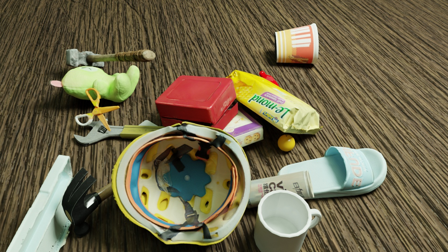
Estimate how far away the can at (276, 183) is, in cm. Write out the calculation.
Endpoints: (249, 193), (311, 184)
Real size ≈ 12.2 cm
Apparent size = √((311 - 249)² + (193 - 184)²) = 63 px
Focal length ≈ 320 px
Depth = focal length × real size / apparent size = 320 × 12.2 / 63 = 62.0 cm
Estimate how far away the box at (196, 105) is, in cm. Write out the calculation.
Endpoints: (155, 101), (237, 105)
Real size ≈ 19.3 cm
Apparent size = √((237 - 155)² + (105 - 101)²) = 82 px
Depth = focal length × real size / apparent size = 320 × 19.3 / 82 = 75.3 cm
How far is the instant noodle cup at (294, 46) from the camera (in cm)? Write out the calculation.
Endpoints: (275, 43), (318, 43)
Real size ≈ 13.6 cm
Apparent size = 318 - 275 = 43 px
Depth = focal length × real size / apparent size = 320 × 13.6 / 43 = 101.2 cm
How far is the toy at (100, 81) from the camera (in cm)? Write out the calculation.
Endpoints: (50, 83), (138, 81)
Real size ≈ 23.8 cm
Apparent size = √((138 - 50)² + (83 - 81)²) = 88 px
Depth = focal length × real size / apparent size = 320 × 23.8 / 88 = 86.5 cm
